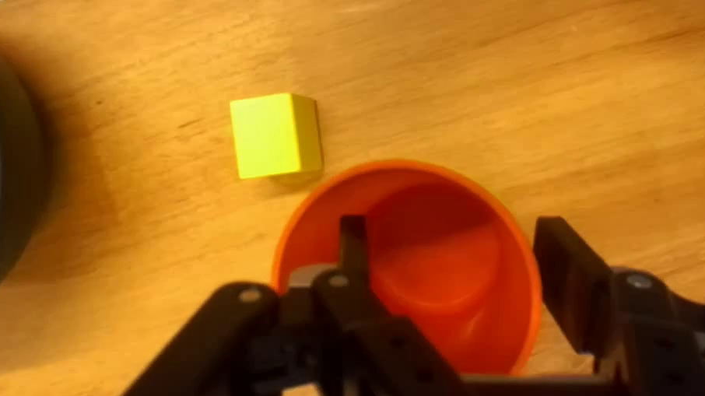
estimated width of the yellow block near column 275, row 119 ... 3.9 centimeters
